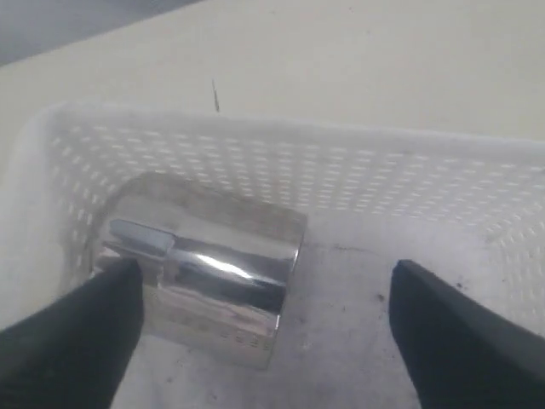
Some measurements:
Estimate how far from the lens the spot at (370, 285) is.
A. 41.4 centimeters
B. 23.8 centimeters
B. 23.8 centimeters
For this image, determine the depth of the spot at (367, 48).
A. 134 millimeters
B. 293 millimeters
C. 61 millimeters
B. 293 millimeters
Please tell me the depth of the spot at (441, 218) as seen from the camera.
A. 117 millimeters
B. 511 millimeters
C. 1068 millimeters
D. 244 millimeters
D. 244 millimeters
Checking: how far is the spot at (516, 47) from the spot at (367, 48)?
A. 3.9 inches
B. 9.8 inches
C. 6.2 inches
A. 3.9 inches
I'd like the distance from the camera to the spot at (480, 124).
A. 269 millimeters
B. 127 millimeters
A. 269 millimeters
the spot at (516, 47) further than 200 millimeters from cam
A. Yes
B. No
A. Yes
